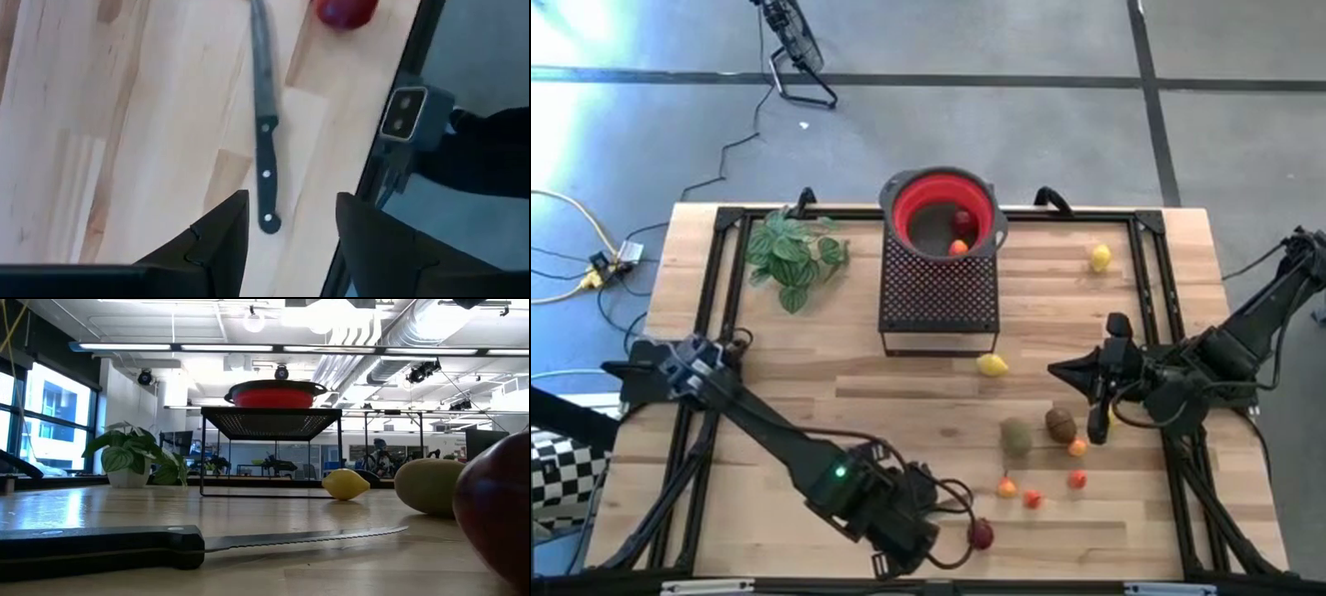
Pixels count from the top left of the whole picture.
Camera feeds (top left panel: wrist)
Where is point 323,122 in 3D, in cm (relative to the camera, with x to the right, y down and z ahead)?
(5.4, -2.3, 26.9)

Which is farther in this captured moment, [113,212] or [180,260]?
[113,212]

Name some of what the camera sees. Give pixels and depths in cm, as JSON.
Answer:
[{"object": "black-handled knife", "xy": [264, 162], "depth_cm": 25.9}, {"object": "dark red ball", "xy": [346, 3], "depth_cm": 22.1}]

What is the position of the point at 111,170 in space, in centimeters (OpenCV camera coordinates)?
(-13.4, 1.9, 25.8)

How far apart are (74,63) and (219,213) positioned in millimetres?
234

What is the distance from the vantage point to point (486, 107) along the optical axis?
119.4 centimetres

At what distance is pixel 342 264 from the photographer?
292 mm

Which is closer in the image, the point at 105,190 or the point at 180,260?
the point at 180,260

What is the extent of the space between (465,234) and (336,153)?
1269 millimetres

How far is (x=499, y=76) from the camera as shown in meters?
1.18

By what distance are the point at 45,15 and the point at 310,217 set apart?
0.28 meters

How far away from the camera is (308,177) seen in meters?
0.28

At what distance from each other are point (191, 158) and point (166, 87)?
0.06 metres

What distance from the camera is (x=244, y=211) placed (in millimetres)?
92

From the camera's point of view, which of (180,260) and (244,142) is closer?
(180,260)

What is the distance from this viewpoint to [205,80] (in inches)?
10.04

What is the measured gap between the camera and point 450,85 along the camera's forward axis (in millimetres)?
1171

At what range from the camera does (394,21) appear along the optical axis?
0.862 feet
